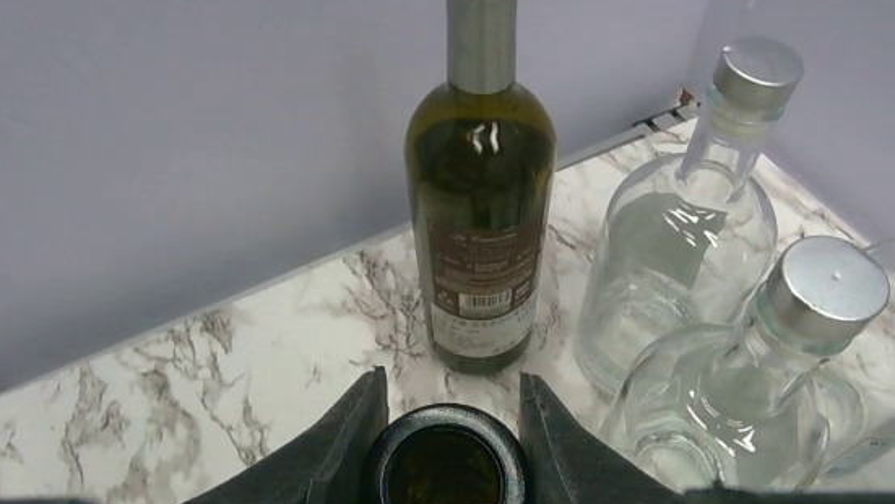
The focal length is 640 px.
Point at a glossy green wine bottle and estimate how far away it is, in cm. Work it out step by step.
Position in the image: (481, 135)
Endpoints: (406, 143), (554, 143)
Size in the image = 554 − 406 = 148 px
True size ≈ 7.0 cm
Depth = focal length × true size ÷ size in the image = 640 × 7.0 ÷ 148 = 30.3 cm
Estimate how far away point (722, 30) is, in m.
0.563
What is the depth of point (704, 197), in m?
0.316
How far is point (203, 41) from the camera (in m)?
0.357
